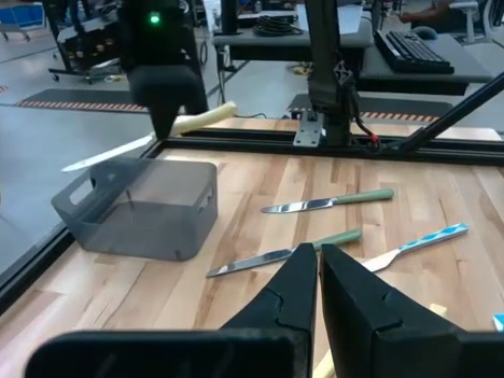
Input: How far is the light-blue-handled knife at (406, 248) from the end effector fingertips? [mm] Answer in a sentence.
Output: That's about 395 mm.
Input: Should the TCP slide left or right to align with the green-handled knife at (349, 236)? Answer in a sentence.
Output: Pretty sure it's right.
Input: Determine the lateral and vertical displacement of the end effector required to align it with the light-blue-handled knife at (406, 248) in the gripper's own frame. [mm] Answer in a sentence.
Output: Move the gripper 151 mm right and 170 mm down.
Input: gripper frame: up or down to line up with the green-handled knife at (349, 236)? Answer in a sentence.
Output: In the tool frame, the vertical direction toward the green-handled knife at (349, 236) is down.
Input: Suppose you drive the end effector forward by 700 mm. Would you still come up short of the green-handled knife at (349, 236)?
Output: nope
